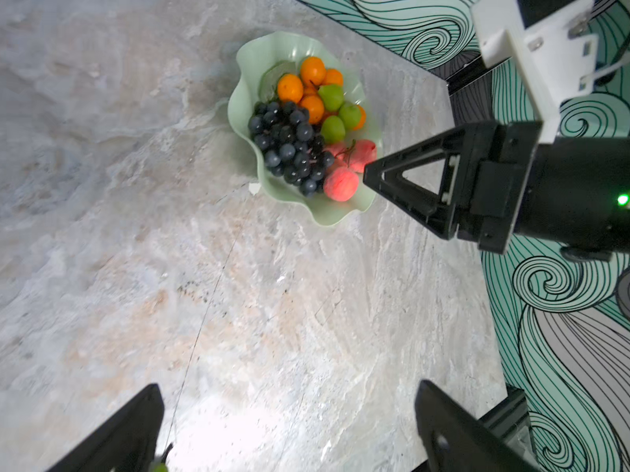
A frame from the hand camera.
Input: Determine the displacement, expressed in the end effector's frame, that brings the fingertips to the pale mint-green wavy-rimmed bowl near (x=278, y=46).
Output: left by 10 mm; up by 142 mm; forward by 325 mm
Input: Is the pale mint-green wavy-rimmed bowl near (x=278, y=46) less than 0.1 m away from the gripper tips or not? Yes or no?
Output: no
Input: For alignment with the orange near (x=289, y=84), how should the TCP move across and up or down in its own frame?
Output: right by 3 mm; up by 104 mm
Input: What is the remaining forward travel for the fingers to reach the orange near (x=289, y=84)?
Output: 303 mm
